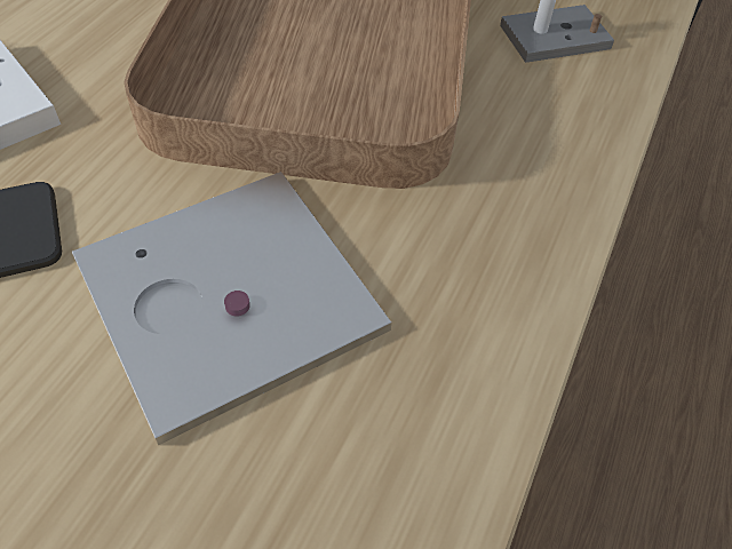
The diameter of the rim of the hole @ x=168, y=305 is 4 cm.
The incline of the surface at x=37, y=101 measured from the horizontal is 0°.
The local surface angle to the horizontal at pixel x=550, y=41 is 0°.
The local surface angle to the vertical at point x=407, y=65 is 90°.
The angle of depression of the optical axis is 53°.
